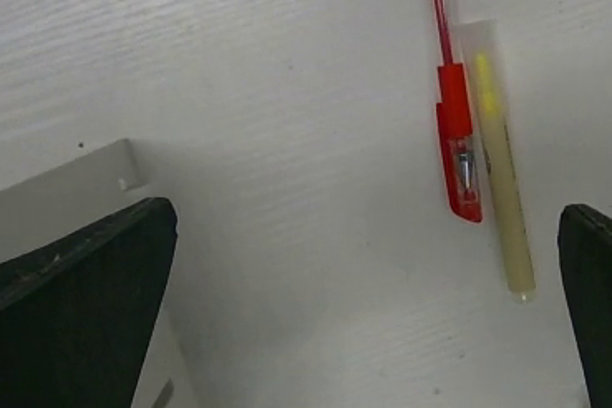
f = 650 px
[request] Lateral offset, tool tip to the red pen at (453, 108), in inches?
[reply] 1.2 to the right
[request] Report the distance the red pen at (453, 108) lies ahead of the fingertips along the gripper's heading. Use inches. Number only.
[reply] 3.6
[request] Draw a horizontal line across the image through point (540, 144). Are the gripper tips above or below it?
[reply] below
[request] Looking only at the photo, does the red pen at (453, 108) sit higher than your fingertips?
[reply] yes
